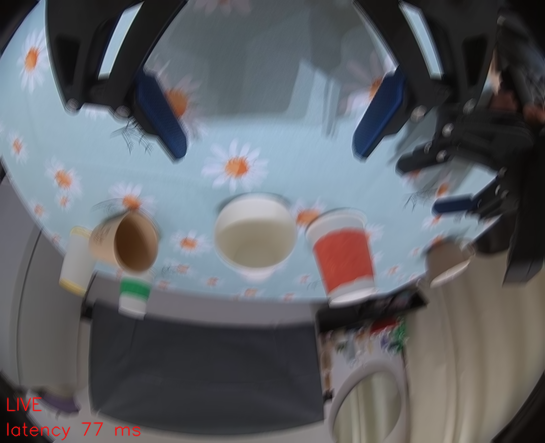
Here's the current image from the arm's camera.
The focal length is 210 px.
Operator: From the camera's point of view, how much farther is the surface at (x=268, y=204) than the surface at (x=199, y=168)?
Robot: ~3.5cm
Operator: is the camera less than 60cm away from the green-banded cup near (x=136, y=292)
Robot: Yes
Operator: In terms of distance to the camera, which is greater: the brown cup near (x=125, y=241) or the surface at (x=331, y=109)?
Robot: The brown cup near (x=125, y=241)
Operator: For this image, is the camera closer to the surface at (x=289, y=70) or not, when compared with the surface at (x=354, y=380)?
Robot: Yes
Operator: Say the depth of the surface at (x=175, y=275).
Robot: ~36.5cm
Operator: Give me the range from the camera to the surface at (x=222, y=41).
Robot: ~9.0cm
